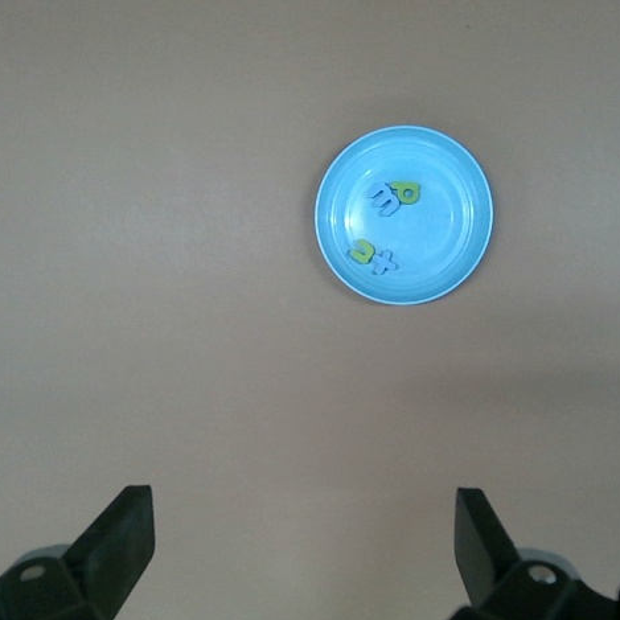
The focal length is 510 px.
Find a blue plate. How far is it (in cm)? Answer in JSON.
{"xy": [403, 212], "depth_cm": 59.2}
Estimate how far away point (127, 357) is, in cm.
63.8
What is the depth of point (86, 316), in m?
0.634
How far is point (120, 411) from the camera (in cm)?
64.8
